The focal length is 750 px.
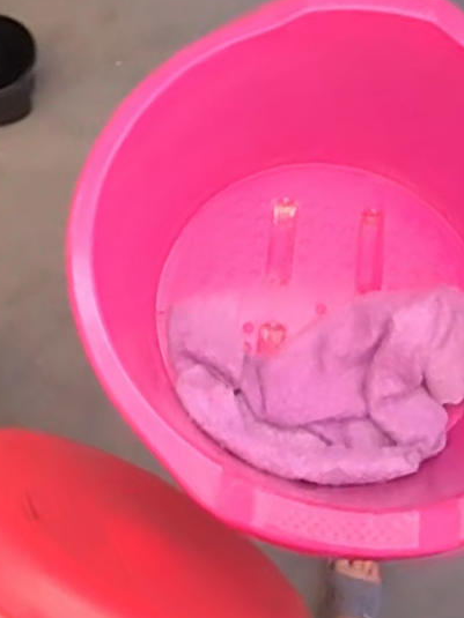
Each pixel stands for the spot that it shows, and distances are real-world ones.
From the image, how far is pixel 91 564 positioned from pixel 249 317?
277 millimetres

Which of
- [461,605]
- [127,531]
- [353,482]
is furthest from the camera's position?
[461,605]

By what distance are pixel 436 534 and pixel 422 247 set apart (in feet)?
1.061

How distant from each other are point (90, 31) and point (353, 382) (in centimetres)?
152.1

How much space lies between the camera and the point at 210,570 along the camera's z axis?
1.809 feet

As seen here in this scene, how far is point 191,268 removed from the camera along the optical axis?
2.304 feet

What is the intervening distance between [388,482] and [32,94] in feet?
4.941

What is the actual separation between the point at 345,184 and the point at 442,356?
7.73 inches

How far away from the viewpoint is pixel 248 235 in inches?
28.28

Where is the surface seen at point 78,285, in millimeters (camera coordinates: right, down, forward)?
(-107, -16, 514)

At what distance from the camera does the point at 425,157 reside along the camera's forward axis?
694 millimetres

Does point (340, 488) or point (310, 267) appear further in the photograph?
point (310, 267)

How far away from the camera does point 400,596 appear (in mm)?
1399

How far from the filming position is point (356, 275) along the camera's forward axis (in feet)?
2.324

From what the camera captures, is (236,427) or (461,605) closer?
(236,427)

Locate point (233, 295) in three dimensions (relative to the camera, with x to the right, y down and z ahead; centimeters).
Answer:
(0.1, -1.3, 69.8)

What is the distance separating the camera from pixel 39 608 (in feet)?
1.498

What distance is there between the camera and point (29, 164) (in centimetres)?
178.4

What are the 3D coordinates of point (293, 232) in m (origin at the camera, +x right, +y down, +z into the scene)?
(0.058, -0.073, 0.720)

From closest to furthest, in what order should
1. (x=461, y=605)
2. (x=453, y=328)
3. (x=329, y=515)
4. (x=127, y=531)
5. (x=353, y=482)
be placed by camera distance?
(x=329, y=515)
(x=127, y=531)
(x=353, y=482)
(x=453, y=328)
(x=461, y=605)

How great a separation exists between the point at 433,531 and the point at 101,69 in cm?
159.8

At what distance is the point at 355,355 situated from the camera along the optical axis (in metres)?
0.645
